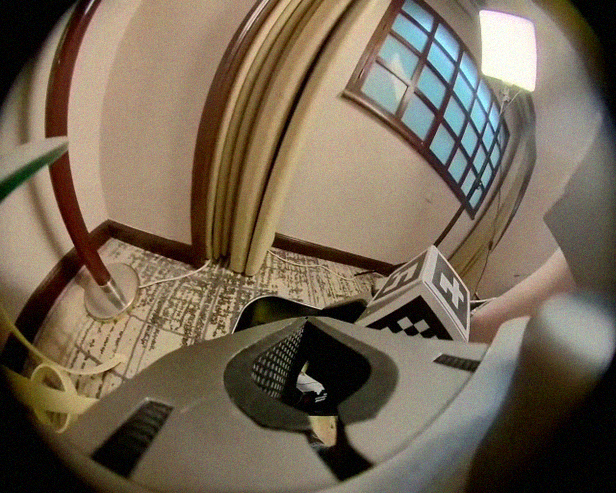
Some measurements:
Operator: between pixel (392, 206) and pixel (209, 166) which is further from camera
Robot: pixel (392, 206)
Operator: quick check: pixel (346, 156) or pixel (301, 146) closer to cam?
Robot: pixel (301, 146)
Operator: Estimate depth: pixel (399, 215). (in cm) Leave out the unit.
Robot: 90.2
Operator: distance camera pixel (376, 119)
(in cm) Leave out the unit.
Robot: 55.3
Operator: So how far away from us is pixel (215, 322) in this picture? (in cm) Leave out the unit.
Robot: 45.5
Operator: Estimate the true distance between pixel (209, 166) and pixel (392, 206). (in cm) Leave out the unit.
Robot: 101.1
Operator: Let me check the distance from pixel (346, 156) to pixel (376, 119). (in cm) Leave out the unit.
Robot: 25.4
